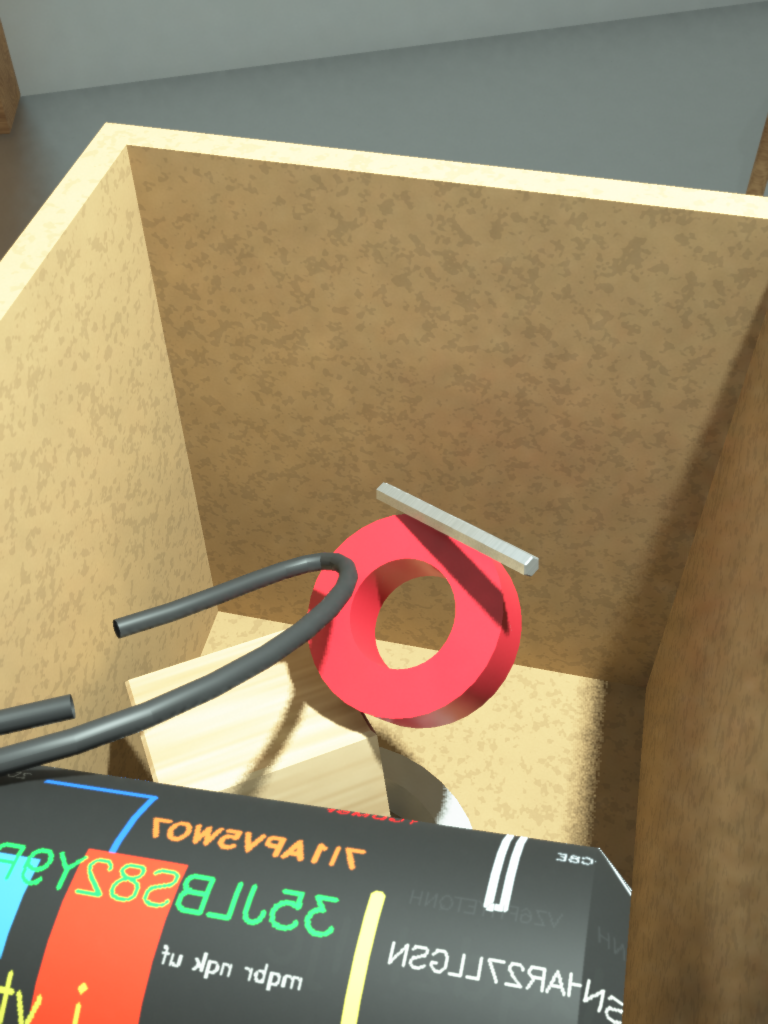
Now find how far the point at 319,765 is from the point at 653,623.
(A) 8 centimeters
(B) 16 centimeters
(C) 4 centimeters
B
At what distance from the camera does the point at 224,933 appear?
(A) 29 centimeters
(B) 49 centimeters
(C) 17 centimeters
C
Distance of the point at 653,623 from the lens?
(A) 125 centimeters
(B) 23 centimeters
(C) 41 centimeters
(D) 72 centimeters
C
Range to the point at 319,765?
(A) 31 centimeters
(B) 63 centimeters
(C) 44 centimeters
A
How much distance separates the camera from the point at 743,348?
(A) 16 centimeters
(B) 31 centimeters
B
If I'm looking through this camera, how far away is the point at 159,759?
(A) 31 centimeters
(B) 55 centimeters
A
Please give distance of the point at 224,933 from the point at 728,631.
(A) 35 centimeters
(B) 16 centimeters
B
